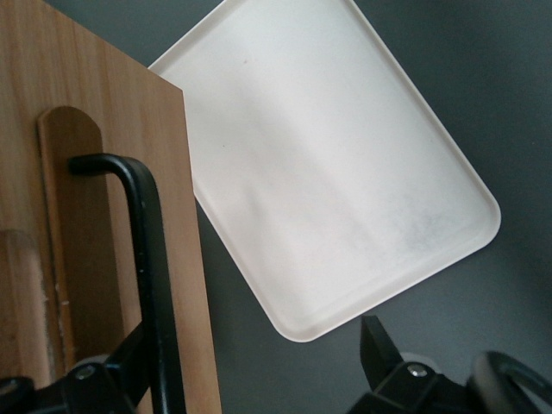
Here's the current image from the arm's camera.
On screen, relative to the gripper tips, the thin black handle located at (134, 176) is higher.
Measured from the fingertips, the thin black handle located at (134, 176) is 85mm away.
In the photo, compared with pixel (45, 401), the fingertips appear higher.
